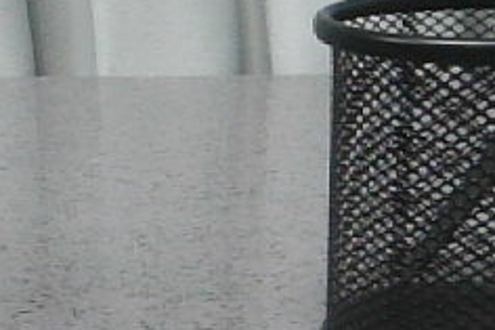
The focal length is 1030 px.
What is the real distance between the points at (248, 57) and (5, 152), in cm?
18.1
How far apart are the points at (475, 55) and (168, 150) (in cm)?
47.5
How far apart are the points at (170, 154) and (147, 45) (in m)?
0.073
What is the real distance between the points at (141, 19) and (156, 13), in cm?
1.0
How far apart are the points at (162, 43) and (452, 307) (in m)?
0.453
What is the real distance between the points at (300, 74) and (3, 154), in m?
0.205
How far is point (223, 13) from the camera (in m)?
0.669
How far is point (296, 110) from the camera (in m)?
0.684
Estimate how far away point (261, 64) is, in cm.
72.3
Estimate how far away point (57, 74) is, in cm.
71.7
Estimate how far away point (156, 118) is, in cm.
68.6
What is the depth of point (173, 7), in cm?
65.6
